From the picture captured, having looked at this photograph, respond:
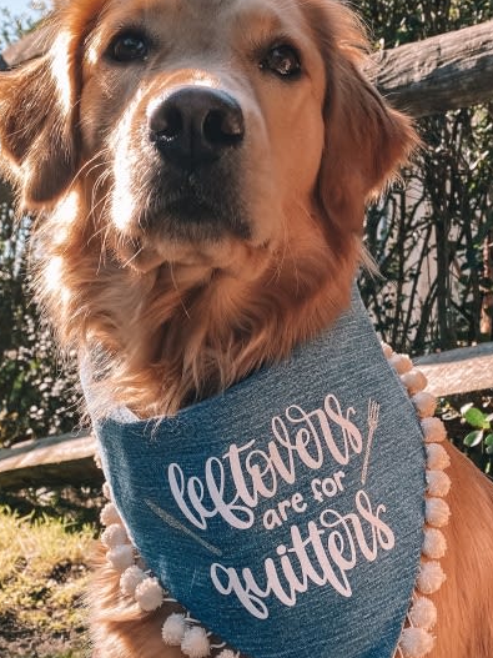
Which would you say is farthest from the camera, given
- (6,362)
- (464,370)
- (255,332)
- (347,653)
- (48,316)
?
(6,362)

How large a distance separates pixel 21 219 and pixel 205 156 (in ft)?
12.9

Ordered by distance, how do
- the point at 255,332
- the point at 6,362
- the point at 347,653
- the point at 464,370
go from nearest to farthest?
the point at 347,653
the point at 255,332
the point at 464,370
the point at 6,362

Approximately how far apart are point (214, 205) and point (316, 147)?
46cm

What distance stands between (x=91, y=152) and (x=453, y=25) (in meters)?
2.05

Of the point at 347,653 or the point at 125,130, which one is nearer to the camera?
the point at 347,653

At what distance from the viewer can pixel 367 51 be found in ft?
7.26

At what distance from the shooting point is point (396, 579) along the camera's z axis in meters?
1.49

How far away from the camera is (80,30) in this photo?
2104 mm

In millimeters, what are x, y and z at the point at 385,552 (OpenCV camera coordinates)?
(242, 391, 1496)

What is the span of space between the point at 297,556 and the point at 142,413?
45 centimetres

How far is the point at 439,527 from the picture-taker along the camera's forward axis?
1552mm

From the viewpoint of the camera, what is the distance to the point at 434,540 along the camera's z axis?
60.0 inches

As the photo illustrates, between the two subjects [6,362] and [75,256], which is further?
[6,362]

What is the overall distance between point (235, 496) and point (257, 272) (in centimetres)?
45

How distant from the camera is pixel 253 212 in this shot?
1641 mm

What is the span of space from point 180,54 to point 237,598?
1130 mm

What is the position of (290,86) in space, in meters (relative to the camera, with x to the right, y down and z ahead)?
(0.10, -0.54, 1.95)

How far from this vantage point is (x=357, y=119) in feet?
6.66

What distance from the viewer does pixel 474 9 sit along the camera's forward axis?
3284 mm

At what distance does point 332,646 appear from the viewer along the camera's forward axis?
1.44 m

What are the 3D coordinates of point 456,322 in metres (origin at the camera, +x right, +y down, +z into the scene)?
(0.83, -0.02, 3.39)
